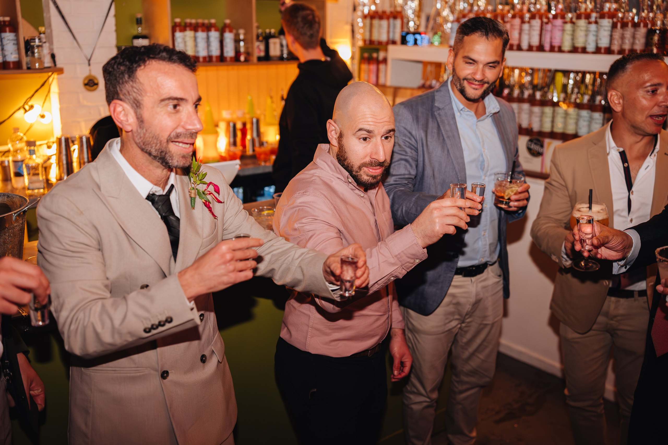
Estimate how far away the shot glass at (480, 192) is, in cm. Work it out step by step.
Opposite edges: (484, 183), (480, 212)
Physical size ≈ 8.0 cm
Size in pixels = √((484 - 480)² + (212 - 183)²) = 29 px
Focal length ≈ 650 px
Depth = focal length × physical size / size in pixels = 650 × 8.0 / 29 = 179.3 cm
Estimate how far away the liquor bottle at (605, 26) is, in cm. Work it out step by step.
Opposite edges: (606, 0), (603, 53)
Physical size ≈ 25.7 cm
Size in pixels = √((606 - 603)² + (53 - 0)²) = 53 px
Depth = focal length × physical size / size in pixels = 650 × 25.7 / 53 = 315.2 cm
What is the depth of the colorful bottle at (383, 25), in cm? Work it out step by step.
Opposite edges: (384, 10), (383, 45)
Physical size ≈ 22.4 cm
Size in pixels = √((384 - 383)² + (45 - 10)²) = 35 px
Depth = focal length × physical size / size in pixels = 650 × 22.4 / 35 = 416.0 cm
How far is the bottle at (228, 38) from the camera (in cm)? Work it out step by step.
Opposite edges: (227, 18), (228, 62)
Physical size ≈ 23.7 cm
Size in pixels = √((228 - 227)² + (62 - 18)²) = 44 px
Depth = focal length × physical size / size in pixels = 650 × 23.7 / 44 = 350.1 cm
